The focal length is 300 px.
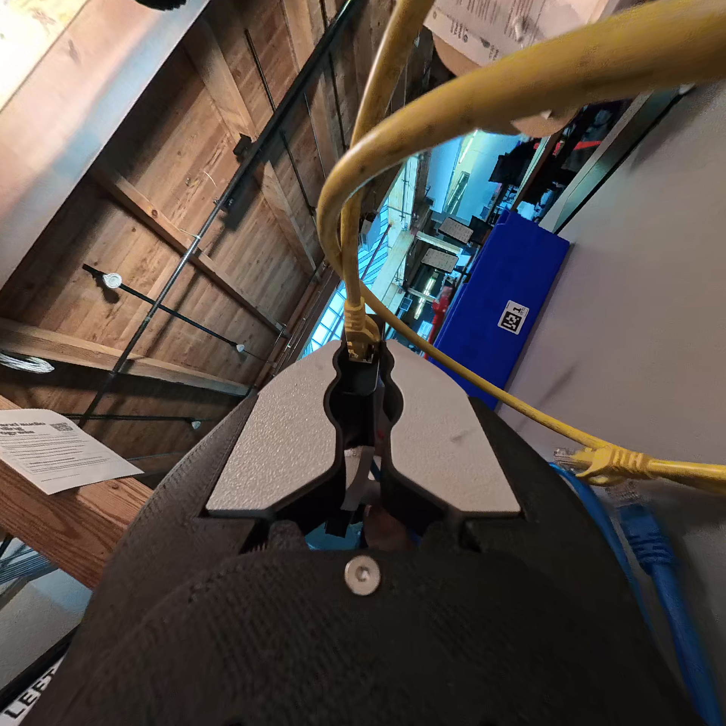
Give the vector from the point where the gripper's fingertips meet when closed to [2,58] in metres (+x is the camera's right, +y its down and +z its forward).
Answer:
(-1.482, -1.242, 1.107)

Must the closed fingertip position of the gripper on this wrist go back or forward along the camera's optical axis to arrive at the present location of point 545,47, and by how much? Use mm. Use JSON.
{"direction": "back", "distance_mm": 105}

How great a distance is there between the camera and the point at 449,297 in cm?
402.3

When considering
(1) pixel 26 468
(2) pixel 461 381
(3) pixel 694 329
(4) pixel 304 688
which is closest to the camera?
(4) pixel 304 688

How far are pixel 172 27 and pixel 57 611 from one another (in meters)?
3.981

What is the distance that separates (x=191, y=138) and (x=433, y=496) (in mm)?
3636

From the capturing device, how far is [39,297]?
2.211m

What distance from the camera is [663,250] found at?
0.698 ft

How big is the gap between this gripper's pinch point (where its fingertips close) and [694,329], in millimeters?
172

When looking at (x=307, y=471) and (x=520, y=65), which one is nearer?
(x=520, y=65)

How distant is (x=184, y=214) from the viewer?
295.7 centimetres

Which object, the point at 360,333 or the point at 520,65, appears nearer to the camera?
the point at 520,65

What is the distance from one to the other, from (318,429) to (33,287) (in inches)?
124.14

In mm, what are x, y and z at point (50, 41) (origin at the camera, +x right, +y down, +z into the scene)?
(-1382, -1419, 1345)

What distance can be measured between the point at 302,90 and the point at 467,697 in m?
4.116

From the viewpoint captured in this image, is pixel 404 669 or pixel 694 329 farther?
pixel 694 329

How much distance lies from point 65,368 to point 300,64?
3.897m

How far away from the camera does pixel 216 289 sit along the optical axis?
12.621 feet

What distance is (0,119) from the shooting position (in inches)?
50.24

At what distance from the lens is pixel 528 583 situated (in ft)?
0.162

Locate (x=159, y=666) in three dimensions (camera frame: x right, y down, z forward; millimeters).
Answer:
(-27, 41, 41)

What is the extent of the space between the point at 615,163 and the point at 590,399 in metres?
0.387

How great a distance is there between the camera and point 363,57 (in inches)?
166.44

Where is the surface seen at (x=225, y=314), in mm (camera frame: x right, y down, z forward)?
(-1894, -675, 4197)

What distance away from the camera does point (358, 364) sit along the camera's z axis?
0.434 ft

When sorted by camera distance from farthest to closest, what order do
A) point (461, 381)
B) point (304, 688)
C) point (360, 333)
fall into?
point (461, 381) → point (360, 333) → point (304, 688)

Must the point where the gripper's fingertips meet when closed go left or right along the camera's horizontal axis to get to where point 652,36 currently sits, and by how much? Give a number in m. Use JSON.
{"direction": "right", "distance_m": 0.031}
